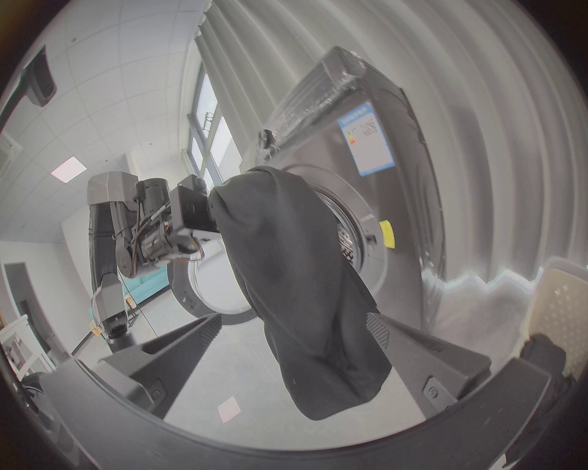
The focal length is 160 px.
From the viewpoint of this photo, the spot at (x=235, y=103) is 38 inches away.
The spot at (x=405, y=268) is at a depth of 11 inches.
The vector from the spot at (x=235, y=103) to the spot at (x=339, y=102) has a length of 48 inches.
Along the camera's viewing axis, the spot at (x=339, y=102) is 9 inches out.
From where the picture was taken, the spot at (x=164, y=222) is about 6 inches away.
A string stretched from the spot at (x=405, y=268) to the spot at (x=329, y=123) would measure 13 inches.
